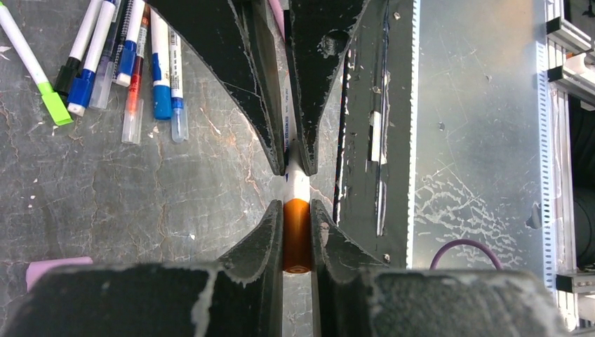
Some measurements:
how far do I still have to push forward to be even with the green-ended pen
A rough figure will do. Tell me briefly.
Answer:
The axial distance from the jaws to the green-ended pen is 12 centimetres.
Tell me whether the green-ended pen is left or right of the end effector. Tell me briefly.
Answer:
From the hand's current position, the green-ended pen is to the left.
